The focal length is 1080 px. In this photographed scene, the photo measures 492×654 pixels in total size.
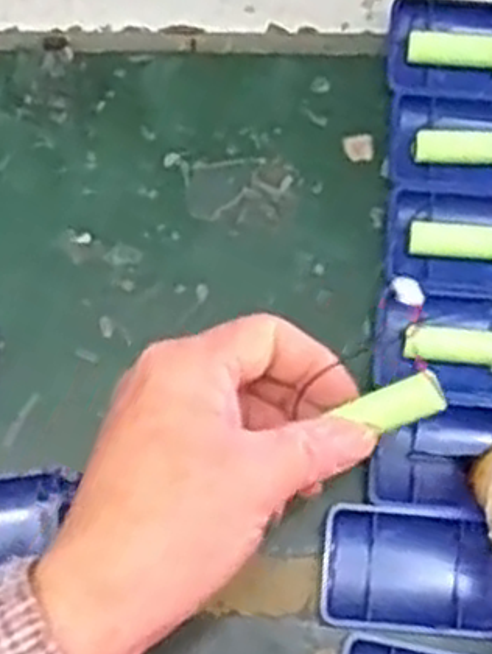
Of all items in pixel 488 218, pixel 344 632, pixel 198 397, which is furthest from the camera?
pixel 488 218

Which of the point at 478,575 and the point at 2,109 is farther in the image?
the point at 2,109

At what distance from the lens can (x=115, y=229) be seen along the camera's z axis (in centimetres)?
46.5

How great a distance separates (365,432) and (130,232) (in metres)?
0.158

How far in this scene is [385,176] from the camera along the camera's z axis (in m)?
0.469

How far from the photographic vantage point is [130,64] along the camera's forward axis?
0.486 m

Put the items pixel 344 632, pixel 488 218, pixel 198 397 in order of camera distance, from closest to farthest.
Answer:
pixel 198 397, pixel 344 632, pixel 488 218

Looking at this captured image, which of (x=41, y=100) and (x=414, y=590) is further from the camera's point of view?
(x=41, y=100)

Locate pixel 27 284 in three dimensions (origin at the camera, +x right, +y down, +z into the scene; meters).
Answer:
(-0.091, -0.018, 0.459)

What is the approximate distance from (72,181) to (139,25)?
0.262 ft

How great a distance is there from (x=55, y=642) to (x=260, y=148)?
0.805ft

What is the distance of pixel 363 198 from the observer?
469 millimetres

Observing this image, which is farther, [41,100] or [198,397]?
[41,100]

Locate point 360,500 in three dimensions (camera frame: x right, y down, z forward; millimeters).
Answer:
(45, 68, 425)

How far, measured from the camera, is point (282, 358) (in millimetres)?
363

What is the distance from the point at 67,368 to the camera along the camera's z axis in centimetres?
44.7

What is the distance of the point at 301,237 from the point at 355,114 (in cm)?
6.4

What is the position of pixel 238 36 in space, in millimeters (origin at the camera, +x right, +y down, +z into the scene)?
(-3, -131, 488)

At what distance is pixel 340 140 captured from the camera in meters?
0.477

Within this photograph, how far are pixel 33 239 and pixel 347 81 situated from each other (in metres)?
0.156

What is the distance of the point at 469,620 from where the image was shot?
0.411 meters

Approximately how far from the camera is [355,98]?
48.2cm

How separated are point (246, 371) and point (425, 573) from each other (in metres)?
0.125
